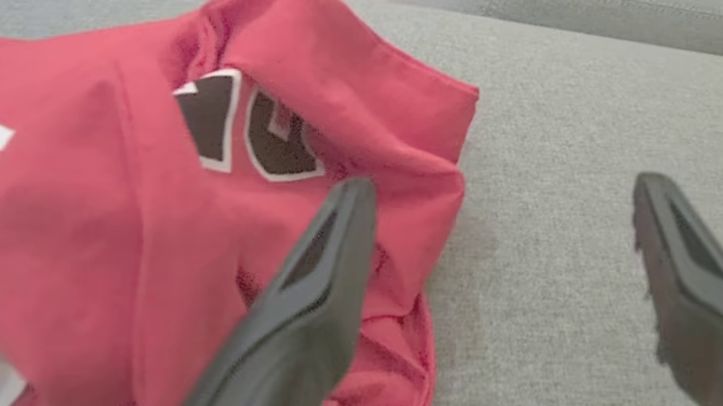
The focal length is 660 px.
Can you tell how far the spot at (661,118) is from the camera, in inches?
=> It's about 13.1 in away.
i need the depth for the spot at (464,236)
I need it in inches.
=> 9.9 in or so.
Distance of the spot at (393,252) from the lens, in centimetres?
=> 20.7 cm.
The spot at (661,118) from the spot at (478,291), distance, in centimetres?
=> Looks like 17.5 cm.
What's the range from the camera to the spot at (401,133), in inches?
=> 8.7 in or so.
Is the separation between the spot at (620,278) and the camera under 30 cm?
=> yes
